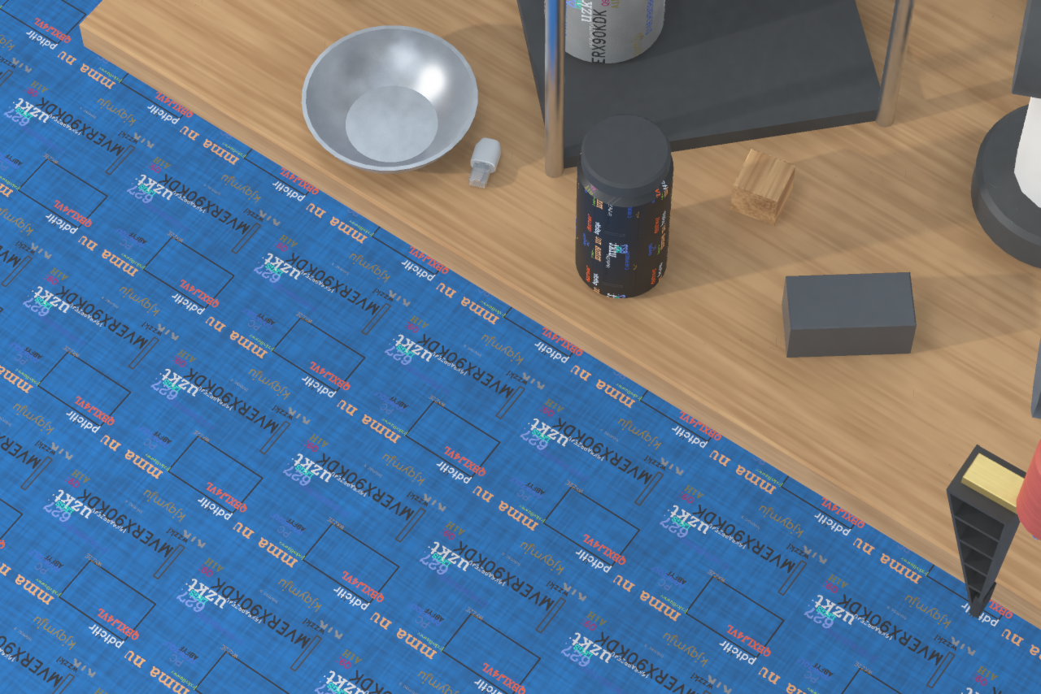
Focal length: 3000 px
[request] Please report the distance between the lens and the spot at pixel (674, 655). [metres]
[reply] 2.82
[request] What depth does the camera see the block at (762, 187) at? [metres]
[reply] 2.04
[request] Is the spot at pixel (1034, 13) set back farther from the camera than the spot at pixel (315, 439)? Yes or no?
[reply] No.
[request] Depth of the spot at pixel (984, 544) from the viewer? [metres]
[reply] 1.48
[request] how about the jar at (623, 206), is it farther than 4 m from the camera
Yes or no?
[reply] No.
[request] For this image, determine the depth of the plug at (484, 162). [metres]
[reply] 2.07
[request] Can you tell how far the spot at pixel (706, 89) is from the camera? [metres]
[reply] 2.10
